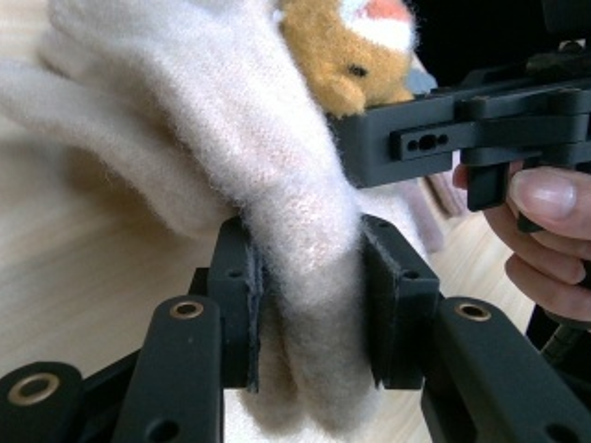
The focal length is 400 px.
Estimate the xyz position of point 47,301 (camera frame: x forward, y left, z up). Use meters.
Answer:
(0.130, 0.084, -0.027)

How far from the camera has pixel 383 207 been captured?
122 millimetres

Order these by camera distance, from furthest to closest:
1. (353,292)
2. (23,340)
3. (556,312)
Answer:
1. (556,312)
2. (23,340)
3. (353,292)

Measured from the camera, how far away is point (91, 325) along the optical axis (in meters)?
0.14

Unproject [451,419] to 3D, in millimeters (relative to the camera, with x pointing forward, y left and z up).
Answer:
(67, -25, -33)

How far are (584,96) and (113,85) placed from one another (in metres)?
0.12

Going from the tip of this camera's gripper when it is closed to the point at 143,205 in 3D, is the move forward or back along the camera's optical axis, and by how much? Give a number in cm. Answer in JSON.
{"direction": "forward", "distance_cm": 5.3}

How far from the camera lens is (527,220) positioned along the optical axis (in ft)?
0.50

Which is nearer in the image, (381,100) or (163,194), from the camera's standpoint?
(163,194)

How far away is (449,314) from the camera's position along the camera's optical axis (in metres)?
0.07

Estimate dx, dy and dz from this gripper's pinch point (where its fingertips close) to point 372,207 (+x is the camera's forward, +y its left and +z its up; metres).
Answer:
(0.008, -0.021, 0.012)

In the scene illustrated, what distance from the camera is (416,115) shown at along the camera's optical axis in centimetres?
12.4

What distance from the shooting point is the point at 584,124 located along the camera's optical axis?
11.5 cm

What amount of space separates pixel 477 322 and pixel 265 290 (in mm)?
42

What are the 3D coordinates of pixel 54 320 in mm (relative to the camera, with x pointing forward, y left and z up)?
(129, 81, -33)

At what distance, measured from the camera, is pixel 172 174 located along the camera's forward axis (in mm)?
95

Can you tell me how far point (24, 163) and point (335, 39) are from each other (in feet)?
0.39

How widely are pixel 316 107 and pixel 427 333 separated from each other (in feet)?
0.25

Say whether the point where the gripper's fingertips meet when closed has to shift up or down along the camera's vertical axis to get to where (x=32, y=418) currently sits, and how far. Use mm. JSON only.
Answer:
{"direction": "down", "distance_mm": 17}

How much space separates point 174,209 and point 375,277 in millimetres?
52

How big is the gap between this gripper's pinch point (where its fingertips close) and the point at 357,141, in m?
0.04

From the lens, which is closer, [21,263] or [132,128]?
[132,128]

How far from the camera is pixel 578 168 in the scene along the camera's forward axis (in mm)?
154

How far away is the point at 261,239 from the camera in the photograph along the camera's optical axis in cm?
8.8

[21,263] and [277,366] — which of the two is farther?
[21,263]

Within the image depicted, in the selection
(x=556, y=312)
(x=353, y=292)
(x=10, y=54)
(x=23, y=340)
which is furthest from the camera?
(x=556, y=312)

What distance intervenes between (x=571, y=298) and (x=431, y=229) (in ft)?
0.35
